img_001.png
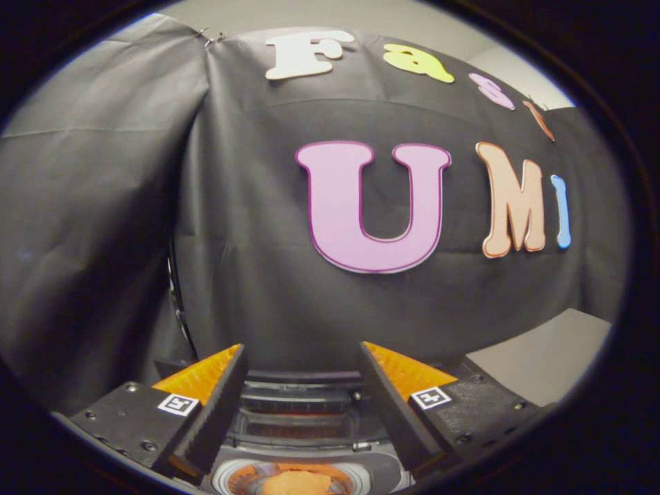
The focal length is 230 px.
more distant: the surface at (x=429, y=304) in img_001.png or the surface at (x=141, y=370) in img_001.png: The surface at (x=429, y=304) in img_001.png
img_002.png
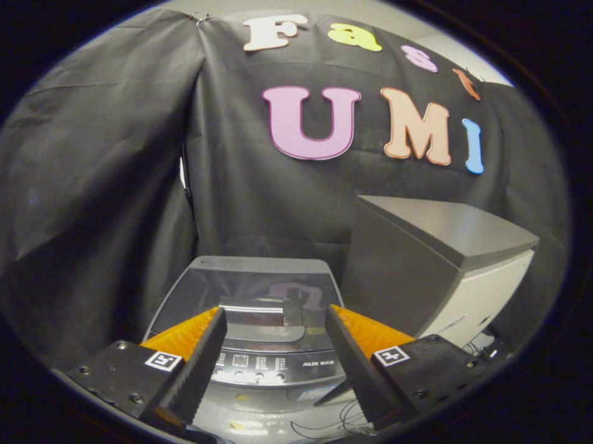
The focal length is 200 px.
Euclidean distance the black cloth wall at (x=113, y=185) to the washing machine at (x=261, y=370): 18.5 in
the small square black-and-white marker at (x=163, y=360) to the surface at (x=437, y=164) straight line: 29.2 in
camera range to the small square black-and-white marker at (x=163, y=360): 2.0 in
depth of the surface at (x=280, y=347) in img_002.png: 10.6 in
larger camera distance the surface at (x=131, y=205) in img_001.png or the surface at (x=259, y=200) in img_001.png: The surface at (x=259, y=200) in img_001.png
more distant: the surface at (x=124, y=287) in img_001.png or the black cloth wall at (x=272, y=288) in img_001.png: The black cloth wall at (x=272, y=288) in img_001.png
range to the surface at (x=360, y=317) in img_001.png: 17.6 in
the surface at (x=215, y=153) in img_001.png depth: 15.2 in
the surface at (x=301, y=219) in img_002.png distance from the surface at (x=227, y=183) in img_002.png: 9.5 in
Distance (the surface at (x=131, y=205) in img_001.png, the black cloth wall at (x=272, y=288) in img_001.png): 12.7 in
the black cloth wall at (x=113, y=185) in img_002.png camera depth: 10.7 in
